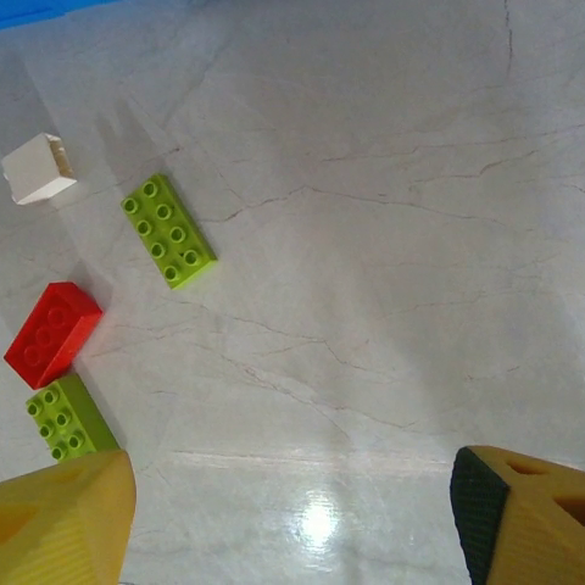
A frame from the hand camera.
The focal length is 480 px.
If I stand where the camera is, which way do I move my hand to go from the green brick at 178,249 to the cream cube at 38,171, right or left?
left
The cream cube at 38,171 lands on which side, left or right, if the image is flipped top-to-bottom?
left
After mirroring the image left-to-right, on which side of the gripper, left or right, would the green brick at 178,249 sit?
right
